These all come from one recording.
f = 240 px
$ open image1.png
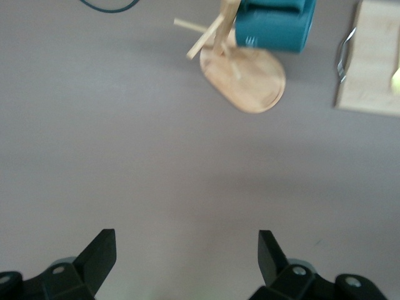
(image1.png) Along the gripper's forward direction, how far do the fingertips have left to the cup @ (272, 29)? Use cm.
18.5 centimeters.
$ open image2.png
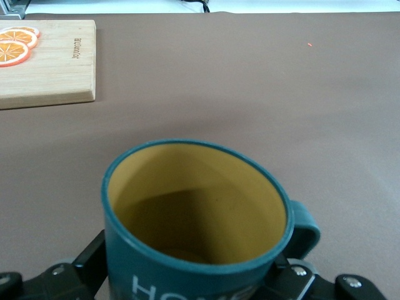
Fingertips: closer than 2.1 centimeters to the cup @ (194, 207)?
No.
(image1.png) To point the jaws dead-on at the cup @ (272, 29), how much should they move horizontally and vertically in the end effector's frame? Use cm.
Right: 10.6 centimeters, up: 21.6 centimeters.
